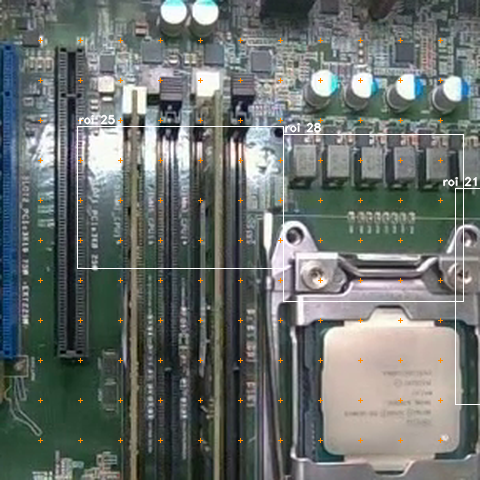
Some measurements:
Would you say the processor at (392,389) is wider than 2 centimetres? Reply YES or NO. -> YES.
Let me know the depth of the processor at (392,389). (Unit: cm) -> 19 centimetres.
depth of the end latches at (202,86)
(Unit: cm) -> 17 centimetres.
